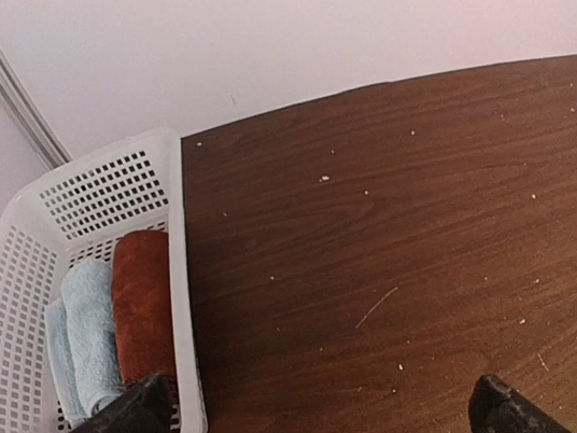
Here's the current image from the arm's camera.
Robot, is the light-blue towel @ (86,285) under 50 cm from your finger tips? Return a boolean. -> true
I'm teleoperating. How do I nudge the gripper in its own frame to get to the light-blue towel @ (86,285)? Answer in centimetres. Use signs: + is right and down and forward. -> [-22.8, 10.2, 17.9]
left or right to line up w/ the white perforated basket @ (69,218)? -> left
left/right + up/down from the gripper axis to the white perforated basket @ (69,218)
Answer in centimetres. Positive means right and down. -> [-32.8, 8.3]
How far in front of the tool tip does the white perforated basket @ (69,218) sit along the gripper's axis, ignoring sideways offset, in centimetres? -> 29.5
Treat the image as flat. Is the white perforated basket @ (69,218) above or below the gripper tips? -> above
